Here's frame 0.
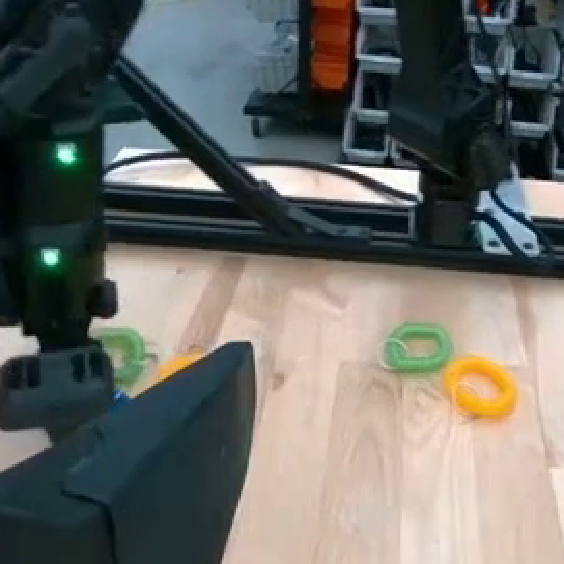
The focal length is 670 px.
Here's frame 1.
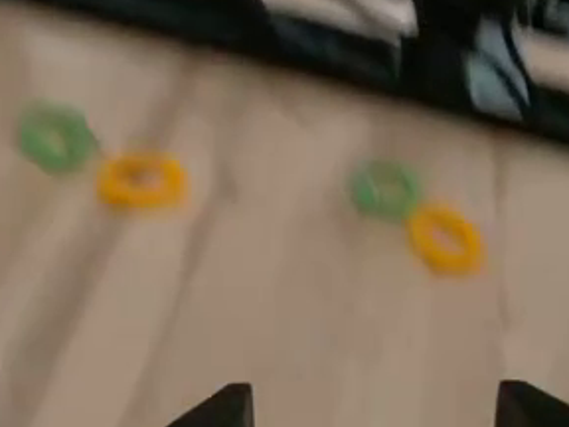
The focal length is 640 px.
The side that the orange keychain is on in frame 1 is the left.
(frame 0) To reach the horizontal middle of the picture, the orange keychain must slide left.
